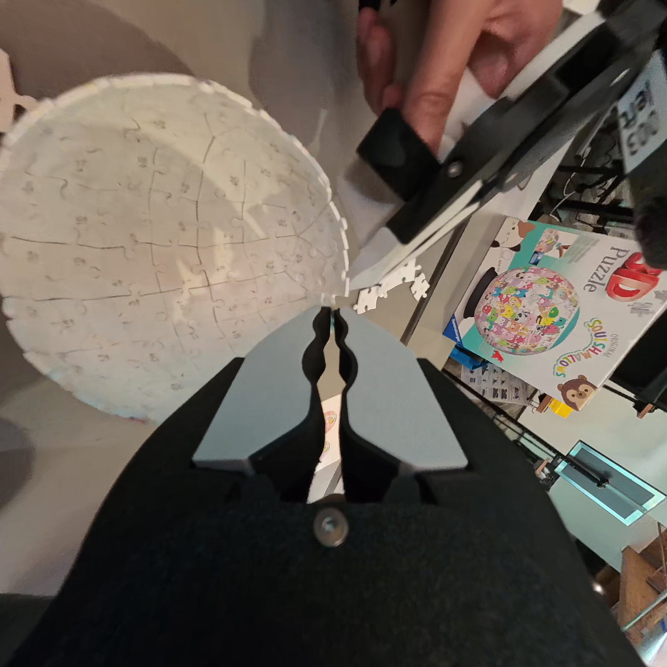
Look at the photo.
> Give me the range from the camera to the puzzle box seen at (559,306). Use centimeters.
34.7 centimeters
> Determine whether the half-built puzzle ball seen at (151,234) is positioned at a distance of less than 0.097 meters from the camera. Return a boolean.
False
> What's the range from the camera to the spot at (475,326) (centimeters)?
41.9 centimeters
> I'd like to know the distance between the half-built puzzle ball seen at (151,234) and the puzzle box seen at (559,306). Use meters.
0.425 meters
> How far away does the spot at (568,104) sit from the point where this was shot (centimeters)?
9.7 centimeters
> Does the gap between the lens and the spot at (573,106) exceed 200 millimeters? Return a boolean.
False
